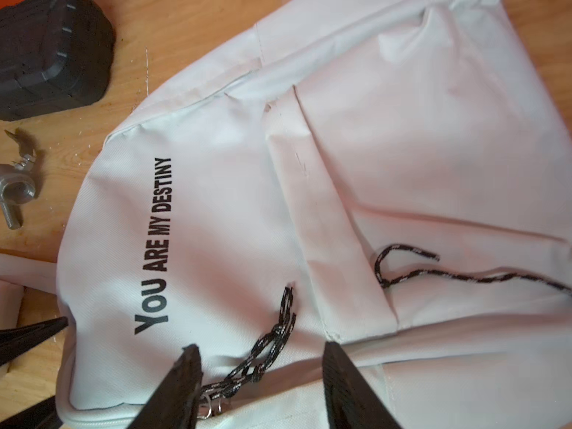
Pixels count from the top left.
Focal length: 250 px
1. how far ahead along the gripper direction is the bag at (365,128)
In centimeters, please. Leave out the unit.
14.4
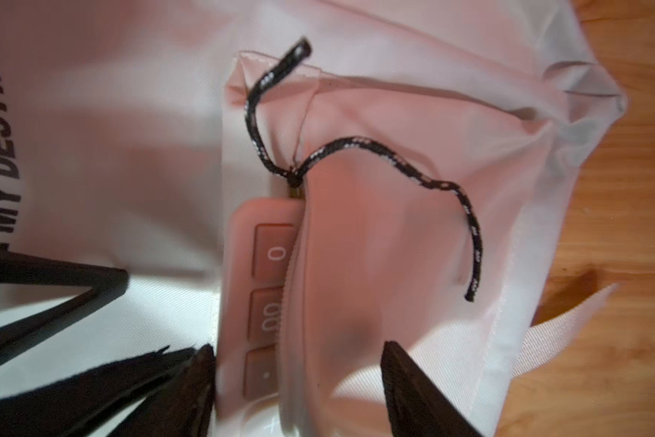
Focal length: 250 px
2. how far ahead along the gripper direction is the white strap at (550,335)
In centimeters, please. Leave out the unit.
5.7
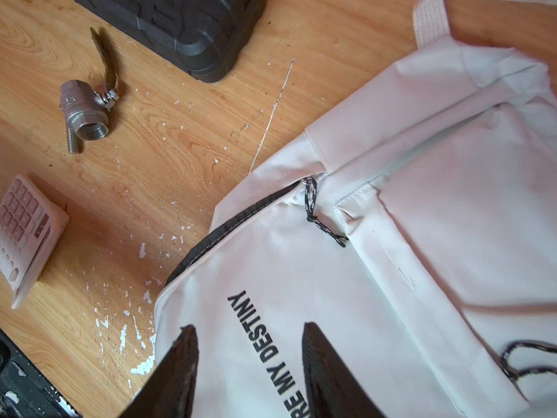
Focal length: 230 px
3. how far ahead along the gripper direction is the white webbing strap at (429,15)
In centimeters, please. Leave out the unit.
23.5
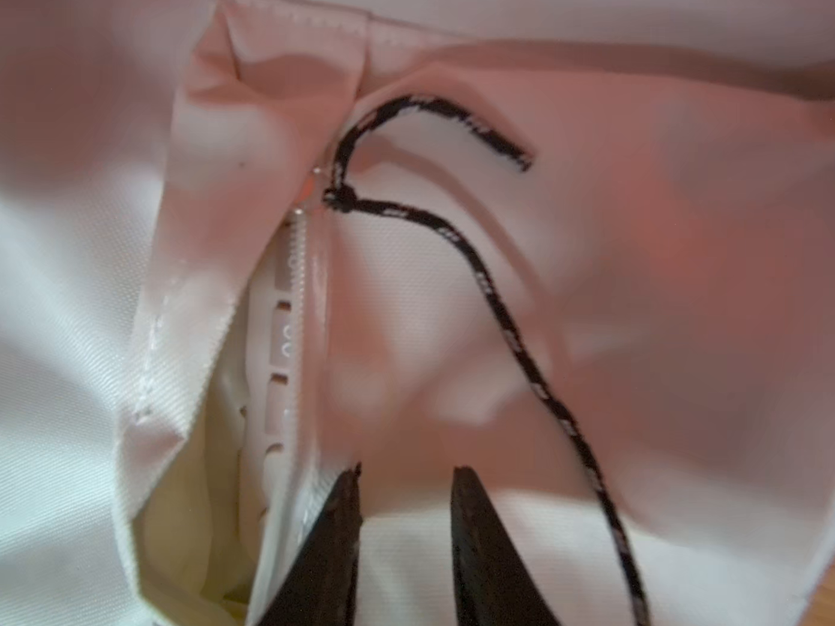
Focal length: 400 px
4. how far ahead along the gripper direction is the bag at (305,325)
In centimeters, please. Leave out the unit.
2.3
